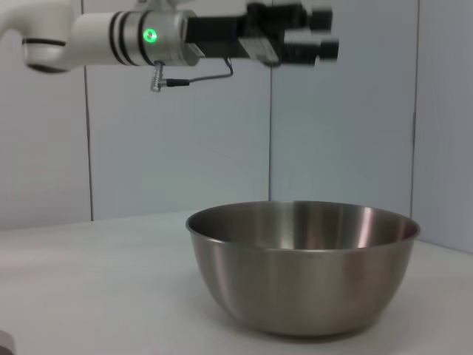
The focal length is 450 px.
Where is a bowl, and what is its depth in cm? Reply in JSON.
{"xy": [304, 269], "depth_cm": 34.6}
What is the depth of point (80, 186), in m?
0.83
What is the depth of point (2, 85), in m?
0.75
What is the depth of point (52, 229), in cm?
79.2
